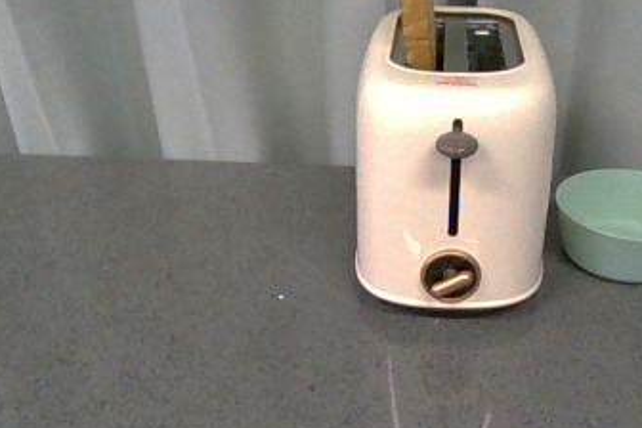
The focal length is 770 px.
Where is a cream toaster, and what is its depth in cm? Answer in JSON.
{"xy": [453, 146], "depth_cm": 43.2}
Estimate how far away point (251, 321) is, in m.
0.53
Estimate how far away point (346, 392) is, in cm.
47.1
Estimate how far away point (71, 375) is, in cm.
48.2
